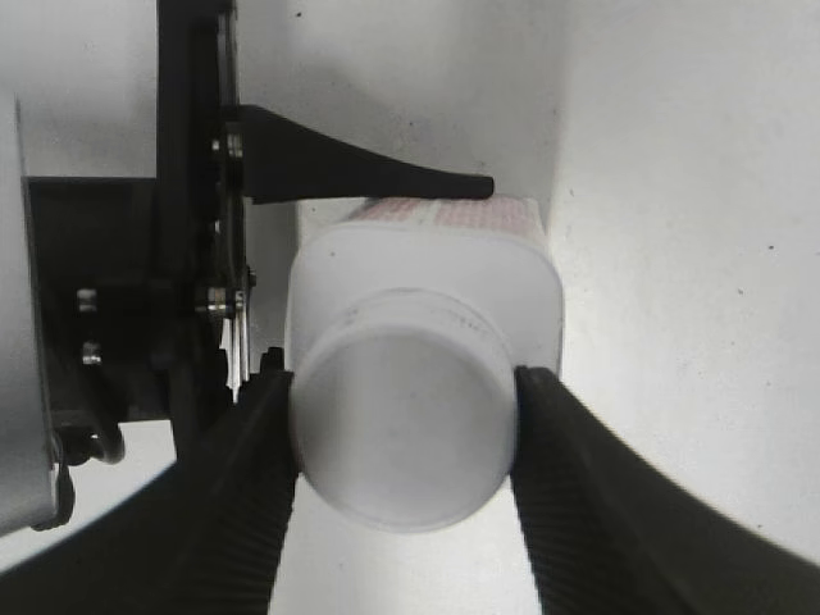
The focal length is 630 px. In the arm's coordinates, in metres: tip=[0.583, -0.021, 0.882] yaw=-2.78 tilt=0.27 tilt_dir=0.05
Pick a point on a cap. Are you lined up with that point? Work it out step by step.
Cap: at (404, 417)
Spot straight below the gripper: (407, 416)
Offset right in the image ~ 0.005 m
Offset up in the image ~ 0.012 m
Image right, in the arm's axes = (cos(yaw), sin(yaw)) = (cos(-2.78), sin(-2.78)) = (-0.935, -0.354)
Image up, in the arm's axes = (-sin(yaw), cos(yaw)) = (0.354, -0.935)
Move = offset right * image right + offset up * image up = 0.005 * (-0.935, -0.354) + 0.012 * (0.354, -0.935) = (0.000, -0.013) m
Goal = tip + move = (0.583, -0.021) + (0.000, -0.013) = (0.583, -0.034) m
Length of the move = sqrt(0.000**2 + (-0.013)**2) = 0.013 m
Lined up (within 0.02 m)? 0.013 < 0.02, so yes
